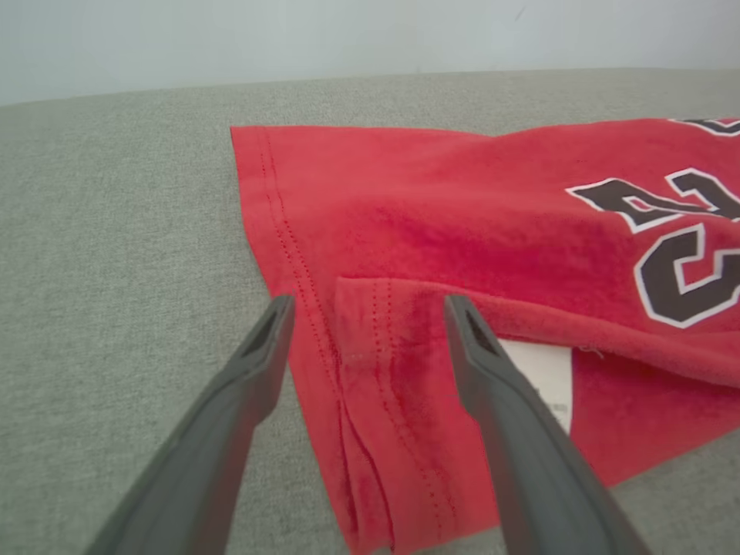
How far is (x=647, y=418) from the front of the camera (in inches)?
5.01

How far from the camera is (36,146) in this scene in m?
0.201

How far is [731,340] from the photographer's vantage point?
0.141m

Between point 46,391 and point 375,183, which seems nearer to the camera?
point 46,391

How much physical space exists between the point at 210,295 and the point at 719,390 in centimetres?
19.0

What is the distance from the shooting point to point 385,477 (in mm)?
110

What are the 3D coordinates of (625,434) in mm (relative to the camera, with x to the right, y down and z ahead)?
(84, 52, 125)

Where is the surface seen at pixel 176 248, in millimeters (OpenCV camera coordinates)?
(-81, -12, 156)

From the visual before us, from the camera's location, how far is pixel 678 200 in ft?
0.534

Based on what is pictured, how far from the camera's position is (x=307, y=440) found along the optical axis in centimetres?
11.8

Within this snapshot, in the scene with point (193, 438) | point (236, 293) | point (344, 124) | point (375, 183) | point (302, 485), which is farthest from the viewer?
point (344, 124)

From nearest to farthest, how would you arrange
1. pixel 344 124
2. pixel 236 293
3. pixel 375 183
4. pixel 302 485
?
pixel 302 485, pixel 236 293, pixel 375 183, pixel 344 124

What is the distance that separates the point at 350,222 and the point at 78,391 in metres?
0.110

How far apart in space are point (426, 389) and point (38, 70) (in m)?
0.474

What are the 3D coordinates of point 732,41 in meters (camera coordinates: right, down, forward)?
(0.516, -0.335, 0.499)

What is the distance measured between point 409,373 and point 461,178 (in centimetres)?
9.3

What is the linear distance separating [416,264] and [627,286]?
0.272 ft

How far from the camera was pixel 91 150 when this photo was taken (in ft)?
0.650

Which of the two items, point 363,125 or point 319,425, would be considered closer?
point 319,425

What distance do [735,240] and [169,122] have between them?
28.4 cm

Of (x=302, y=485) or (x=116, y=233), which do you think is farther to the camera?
(x=116, y=233)

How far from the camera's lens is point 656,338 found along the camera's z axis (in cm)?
12.2

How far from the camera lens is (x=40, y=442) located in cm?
11.3
